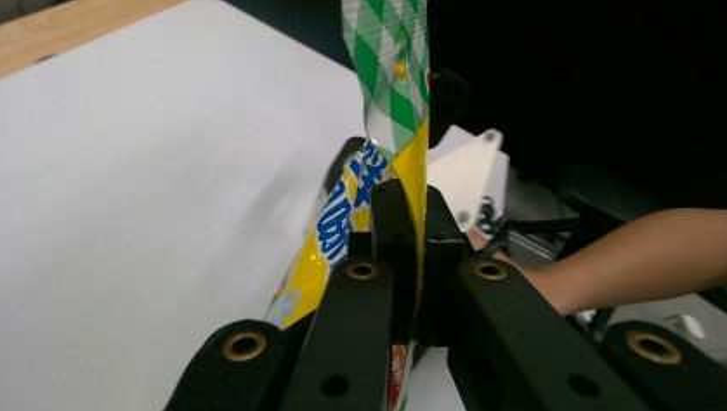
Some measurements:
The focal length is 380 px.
Query: Could you estimate how far the point at (x=337, y=217) is from the camera? I need it in centimetres. Reply in plain English.
Result: The depth is 14.7 cm.
Query: For this image, is the point at (x=672, y=285) less than 20 cm away from the camera? Answer yes or no.
Result: no
Query: From the camera's point of view, is the point at (x=224, y=257) more than 20 cm away? Answer yes or no.
Result: yes
